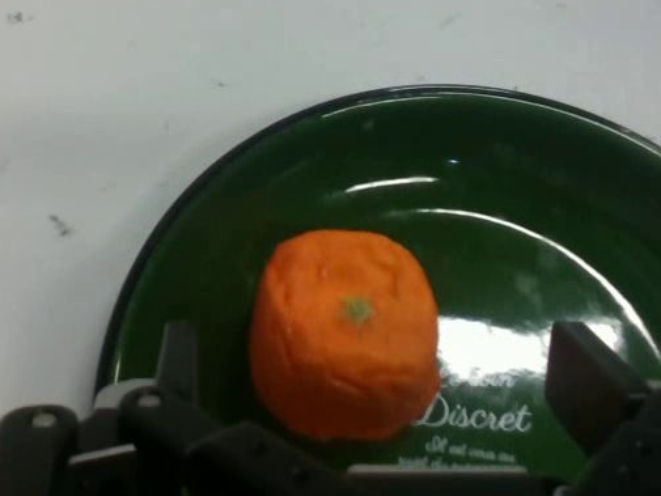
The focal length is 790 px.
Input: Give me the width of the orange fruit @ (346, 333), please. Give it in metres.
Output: Best guess: 0.056 m.
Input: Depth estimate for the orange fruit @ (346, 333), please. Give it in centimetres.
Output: 22.3 cm, roughly.
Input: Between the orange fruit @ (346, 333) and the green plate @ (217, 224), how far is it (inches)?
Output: Roughly 2.4 in in a straight line.
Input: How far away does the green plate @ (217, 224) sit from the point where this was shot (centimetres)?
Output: 26.3 cm or so.
